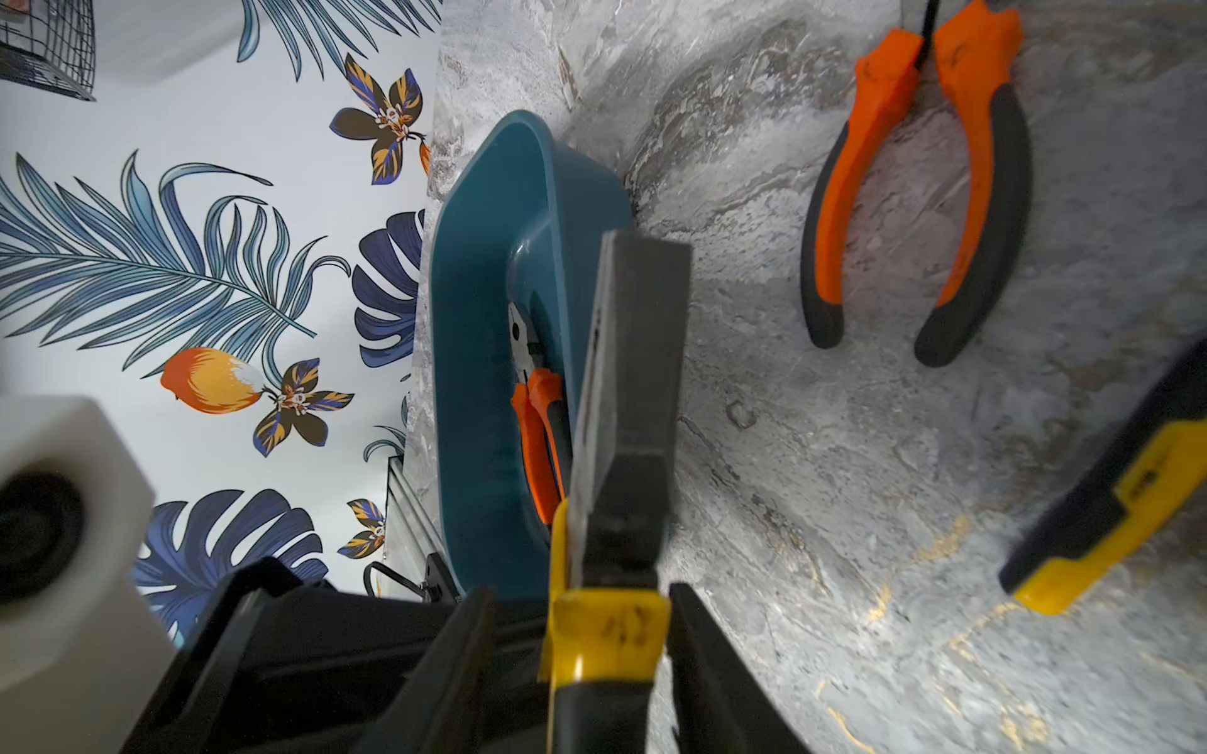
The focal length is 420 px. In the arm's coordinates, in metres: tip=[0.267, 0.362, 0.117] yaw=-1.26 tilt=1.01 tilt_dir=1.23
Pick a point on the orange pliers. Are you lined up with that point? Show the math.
Orange pliers: pixel (532, 430)
Where the gripper would land if lowered vertically: (807, 526)
Error right in the picture: about -0.180 m
Error up in the picture: about 0.026 m
Picture right, in the arm's axes = (cos(yaw), sin(yaw)) = (cos(-1.26), sin(-1.26)) = (0.306, -0.952)
Picture up, in the arm's axes = (-sin(yaw), cos(yaw)) = (0.952, 0.306)
Move = error right * picture right + error up * picture up = -0.180 * (0.306, -0.952) + 0.026 * (0.952, 0.306) = (-0.030, 0.179) m
Goal = tip + move = (0.267, 0.362) + (-0.030, 0.179) = (0.237, 0.541) m
Length of the move = sqrt((-0.030)^2 + 0.179^2) = 0.181 m
Lined up (within 0.02 m)? 0.181 >= 0.02, so no
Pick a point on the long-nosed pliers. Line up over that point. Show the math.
Long-nosed pliers: pixel (982, 181)
Where the gripper would land if lowered vertically: (807, 526)
Error right in the picture: about 0.057 m
Error up in the picture: about 0.099 m
Picture right, in the arm's axes = (cos(yaw), sin(yaw)) = (cos(-1.26), sin(-1.26)) = (0.306, -0.952)
Picture up, in the arm's axes = (-sin(yaw), cos(yaw)) = (0.952, 0.306)
Move = error right * picture right + error up * picture up = 0.057 * (0.306, -0.952) + 0.099 * (0.952, 0.306) = (0.112, -0.024) m
Goal = tip + move = (0.267, 0.362) + (0.112, -0.024) = (0.379, 0.338) m
Length of the move = sqrt(0.112^2 + (-0.024)^2) = 0.115 m
Lined up already (within 0.02 m)? 0.115 >= 0.02, so no
